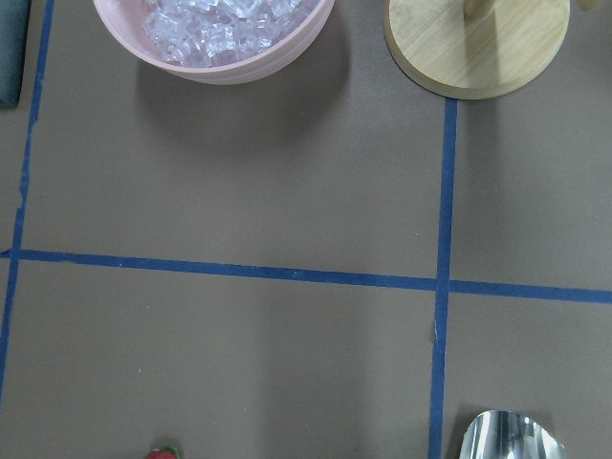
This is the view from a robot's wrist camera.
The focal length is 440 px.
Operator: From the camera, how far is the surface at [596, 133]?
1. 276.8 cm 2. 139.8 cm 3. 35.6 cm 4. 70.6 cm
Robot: 3
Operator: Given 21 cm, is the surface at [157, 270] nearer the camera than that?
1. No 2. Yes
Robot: 1
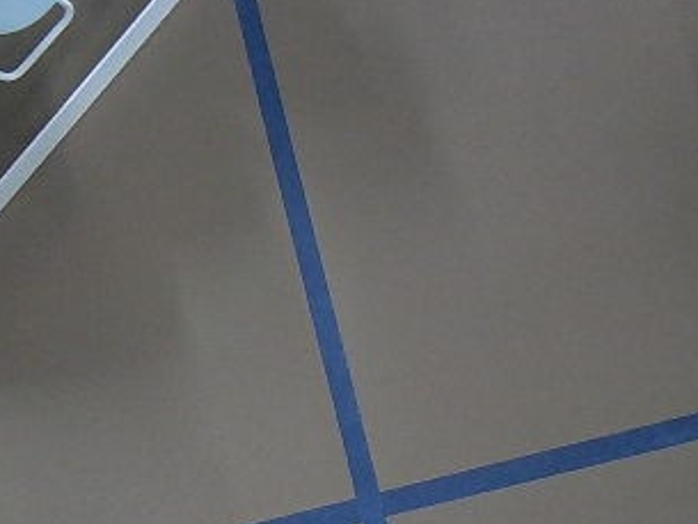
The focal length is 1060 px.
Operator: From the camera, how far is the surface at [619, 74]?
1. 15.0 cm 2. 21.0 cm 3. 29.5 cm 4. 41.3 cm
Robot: 4
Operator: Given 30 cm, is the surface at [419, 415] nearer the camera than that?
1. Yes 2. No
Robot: 2
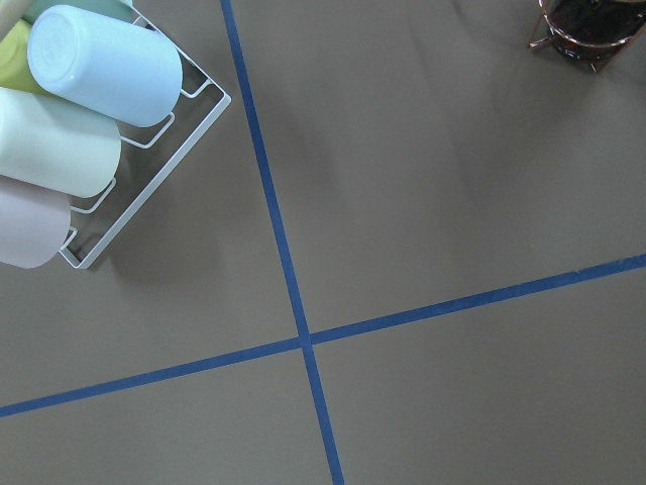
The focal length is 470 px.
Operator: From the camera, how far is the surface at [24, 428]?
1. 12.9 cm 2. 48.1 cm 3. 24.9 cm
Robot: 2
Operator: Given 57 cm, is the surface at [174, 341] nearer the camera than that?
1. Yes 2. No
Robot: 1
